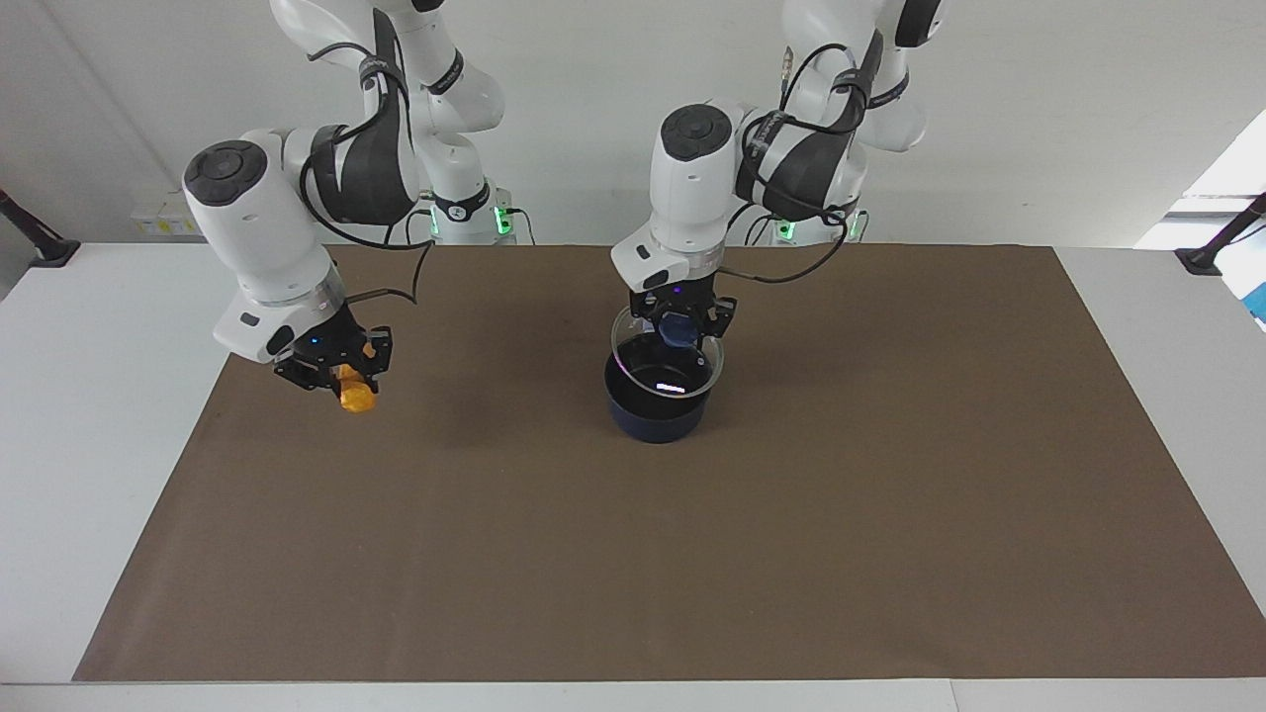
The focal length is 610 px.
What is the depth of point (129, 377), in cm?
103.9
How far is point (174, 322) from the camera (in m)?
1.108
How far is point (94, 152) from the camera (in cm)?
175.6
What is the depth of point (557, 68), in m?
1.600
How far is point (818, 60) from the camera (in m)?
0.725
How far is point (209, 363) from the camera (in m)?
1.057
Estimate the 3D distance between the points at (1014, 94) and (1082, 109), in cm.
22.6
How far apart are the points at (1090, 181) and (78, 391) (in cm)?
261.9
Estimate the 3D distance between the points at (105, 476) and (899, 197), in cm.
207.7
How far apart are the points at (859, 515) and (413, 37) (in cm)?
101.8
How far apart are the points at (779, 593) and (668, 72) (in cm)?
133.4
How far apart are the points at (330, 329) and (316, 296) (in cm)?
5.7
